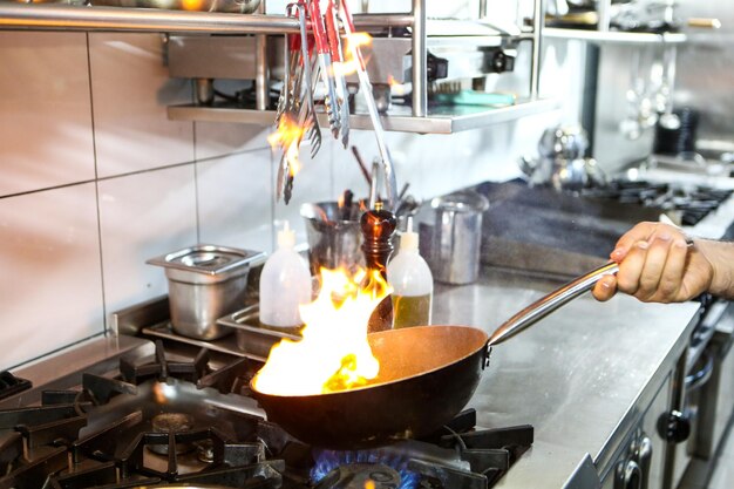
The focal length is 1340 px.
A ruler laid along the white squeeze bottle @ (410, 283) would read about 0.17 metres.
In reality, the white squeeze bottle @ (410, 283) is 0.07 metres wide.
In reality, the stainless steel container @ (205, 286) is 0.16 metres wide.
